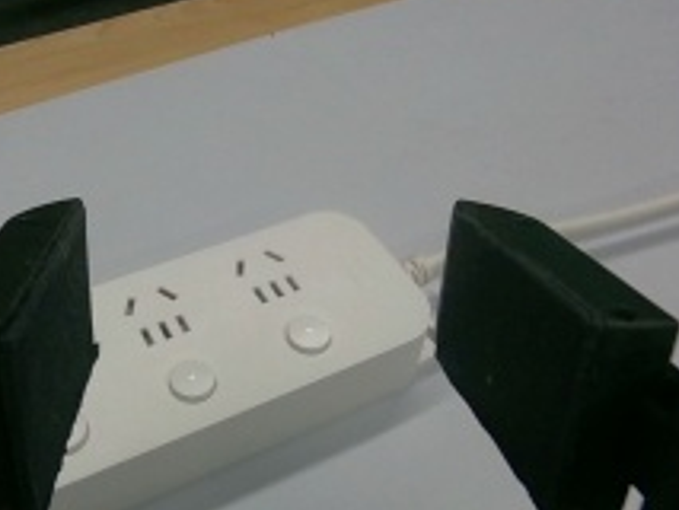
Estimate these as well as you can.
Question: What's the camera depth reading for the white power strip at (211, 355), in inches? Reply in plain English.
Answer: Relative to the camera, the white power strip at (211, 355) sits at a depth of 8.6 inches.

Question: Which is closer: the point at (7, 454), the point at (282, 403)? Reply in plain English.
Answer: When the point at (7, 454) and the point at (282, 403) are compared by distance to the camera, the closer is the point at (7, 454).

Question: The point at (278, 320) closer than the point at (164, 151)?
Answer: yep

